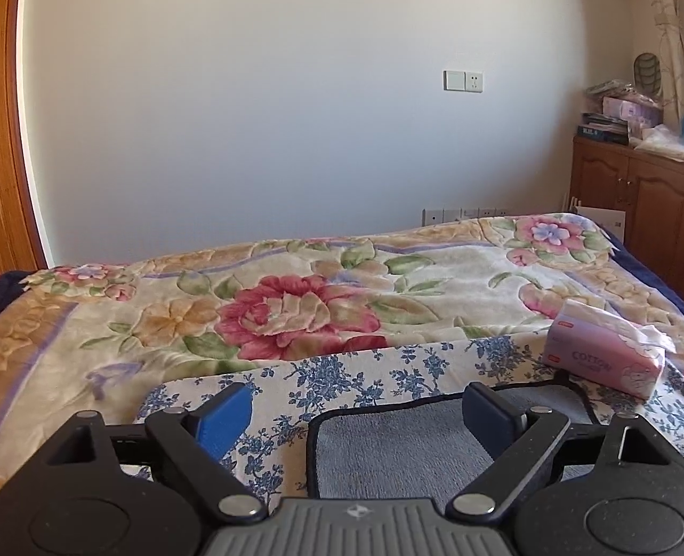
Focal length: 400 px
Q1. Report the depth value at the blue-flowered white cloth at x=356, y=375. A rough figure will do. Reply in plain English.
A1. The range from the camera to the blue-flowered white cloth at x=356, y=375 is 46cm.

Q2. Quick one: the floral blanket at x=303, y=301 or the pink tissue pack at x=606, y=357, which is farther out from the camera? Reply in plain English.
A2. Looking at the pink tissue pack at x=606, y=357 and the floral blanket at x=303, y=301, the one further back is the floral blanket.

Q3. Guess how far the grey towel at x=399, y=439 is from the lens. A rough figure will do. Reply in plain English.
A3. Along the camera's viewing axis, the grey towel at x=399, y=439 is 35cm out.

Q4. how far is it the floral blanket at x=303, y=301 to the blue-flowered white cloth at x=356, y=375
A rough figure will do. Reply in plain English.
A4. distance from the floral blanket at x=303, y=301 to the blue-flowered white cloth at x=356, y=375 is roughly 25cm

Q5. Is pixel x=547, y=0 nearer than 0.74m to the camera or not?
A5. nope

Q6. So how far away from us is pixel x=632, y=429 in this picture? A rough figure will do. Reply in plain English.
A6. From the lens, pixel x=632, y=429 is about 8cm away.

